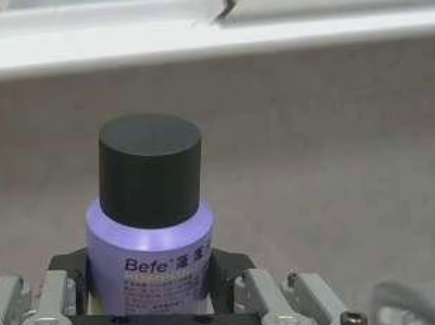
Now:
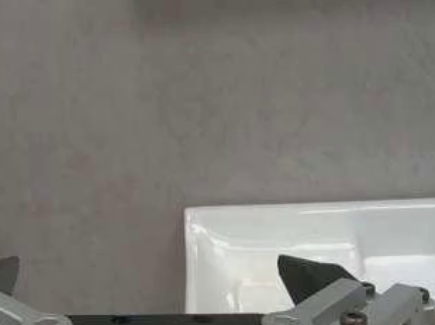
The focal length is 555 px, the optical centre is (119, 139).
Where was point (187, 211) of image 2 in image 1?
out of view
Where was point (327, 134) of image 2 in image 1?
out of view
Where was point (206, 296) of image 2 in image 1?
out of view
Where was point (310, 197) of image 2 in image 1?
out of view
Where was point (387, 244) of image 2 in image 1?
out of view
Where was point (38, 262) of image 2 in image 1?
out of view
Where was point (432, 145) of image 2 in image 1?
out of view
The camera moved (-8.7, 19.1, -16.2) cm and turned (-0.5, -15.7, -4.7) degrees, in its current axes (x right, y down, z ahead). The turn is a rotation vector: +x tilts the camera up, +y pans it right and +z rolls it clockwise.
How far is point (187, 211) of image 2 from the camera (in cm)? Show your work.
Match in image 1: out of view, so can't triangulate
Depth by eye ≈ 12.0 cm
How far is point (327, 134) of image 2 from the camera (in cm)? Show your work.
Match in image 1: out of view, so can't triangulate
Depth by eye ≈ 11.6 cm
